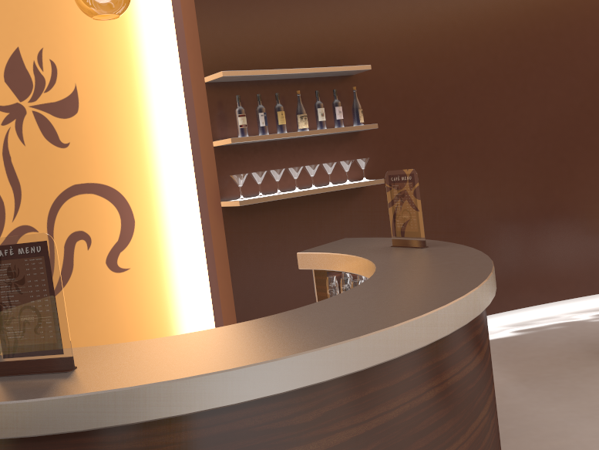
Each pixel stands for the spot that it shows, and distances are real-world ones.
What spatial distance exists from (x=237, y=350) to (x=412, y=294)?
2.49 feet

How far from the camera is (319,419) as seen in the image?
6.59 ft

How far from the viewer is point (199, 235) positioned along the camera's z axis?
5.57 m

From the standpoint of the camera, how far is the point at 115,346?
226 centimetres

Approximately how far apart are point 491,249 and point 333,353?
13.9 ft

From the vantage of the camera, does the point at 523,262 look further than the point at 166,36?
Yes

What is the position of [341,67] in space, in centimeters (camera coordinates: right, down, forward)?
(31, -116, 501)

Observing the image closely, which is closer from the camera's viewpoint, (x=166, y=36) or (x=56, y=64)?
(x=56, y=64)

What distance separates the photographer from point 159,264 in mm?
5317

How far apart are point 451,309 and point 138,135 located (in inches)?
139

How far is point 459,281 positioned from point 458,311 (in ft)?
1.02

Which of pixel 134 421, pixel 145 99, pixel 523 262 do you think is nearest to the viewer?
pixel 134 421

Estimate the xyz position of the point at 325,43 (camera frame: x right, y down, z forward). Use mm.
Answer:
(202, -1397, 5231)

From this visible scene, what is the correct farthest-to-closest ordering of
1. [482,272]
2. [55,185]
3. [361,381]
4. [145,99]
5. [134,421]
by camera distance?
1. [145,99]
2. [55,185]
3. [482,272]
4. [361,381]
5. [134,421]

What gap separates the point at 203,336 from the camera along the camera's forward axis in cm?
226

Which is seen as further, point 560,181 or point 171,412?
point 560,181

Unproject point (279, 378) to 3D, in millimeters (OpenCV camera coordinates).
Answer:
(-55, 421, 1895)

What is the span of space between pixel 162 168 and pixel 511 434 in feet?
10.4

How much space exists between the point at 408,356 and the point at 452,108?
3898mm

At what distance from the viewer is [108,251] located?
5.02 m

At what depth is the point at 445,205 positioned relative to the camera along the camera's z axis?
5738mm

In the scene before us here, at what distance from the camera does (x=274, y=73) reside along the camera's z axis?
473cm

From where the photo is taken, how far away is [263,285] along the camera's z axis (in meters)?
4.99
